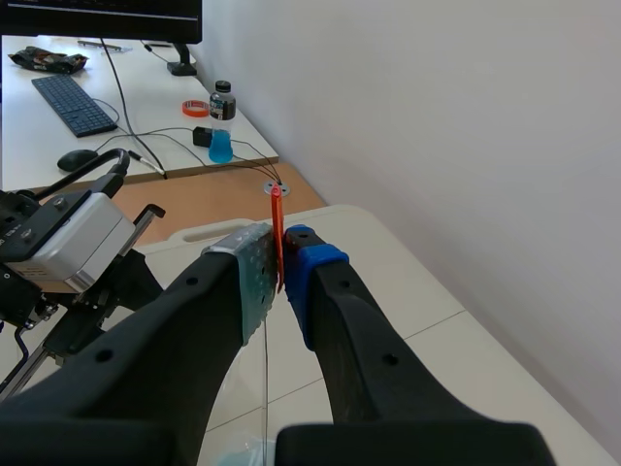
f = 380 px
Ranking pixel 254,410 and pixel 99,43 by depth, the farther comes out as pixel 99,43.
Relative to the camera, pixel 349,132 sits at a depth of 91.7 cm.
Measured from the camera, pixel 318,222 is 64.0 cm away.
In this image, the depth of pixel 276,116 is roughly 118.6 cm.
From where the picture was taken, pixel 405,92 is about 75.2 cm away.
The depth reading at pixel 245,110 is 135.3 cm.
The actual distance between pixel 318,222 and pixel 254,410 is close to 32.4 cm.
